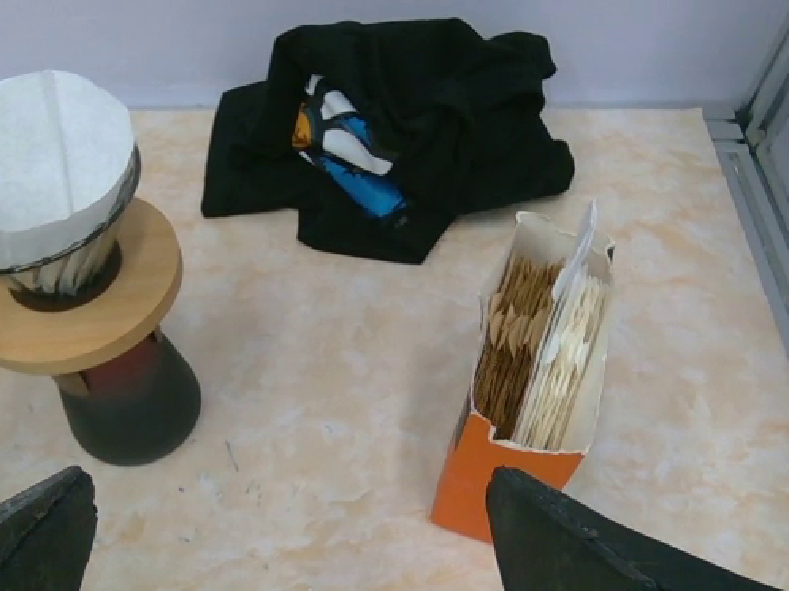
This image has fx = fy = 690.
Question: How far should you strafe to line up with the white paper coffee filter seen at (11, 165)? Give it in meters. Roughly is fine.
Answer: Relative to the jaws, the side-to-side position of the white paper coffee filter seen at (11, 165) is 0.14 m left.

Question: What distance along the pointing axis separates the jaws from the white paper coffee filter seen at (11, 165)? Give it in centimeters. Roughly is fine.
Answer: Ignoring sideways offset, the white paper coffee filter seen at (11, 165) is ahead of the fingertips along the tool axis by 22 cm.

